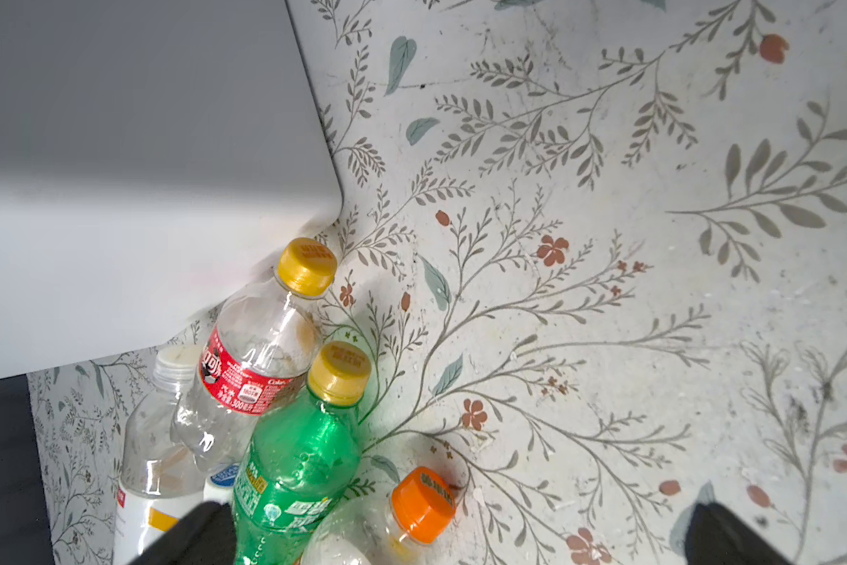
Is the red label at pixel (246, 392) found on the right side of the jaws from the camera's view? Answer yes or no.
no
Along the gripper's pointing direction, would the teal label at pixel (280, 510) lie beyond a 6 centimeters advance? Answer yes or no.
yes
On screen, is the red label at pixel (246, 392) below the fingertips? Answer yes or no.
no
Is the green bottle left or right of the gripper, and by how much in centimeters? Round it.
left: 8 centimeters
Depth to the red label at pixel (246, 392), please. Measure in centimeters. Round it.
27 centimeters
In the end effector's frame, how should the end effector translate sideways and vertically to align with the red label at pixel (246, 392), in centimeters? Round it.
left: 12 centimeters, down: 10 centimeters
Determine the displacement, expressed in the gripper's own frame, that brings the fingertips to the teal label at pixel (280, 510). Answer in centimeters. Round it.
left: 9 centimeters, down: 14 centimeters, forward: 11 centimeters
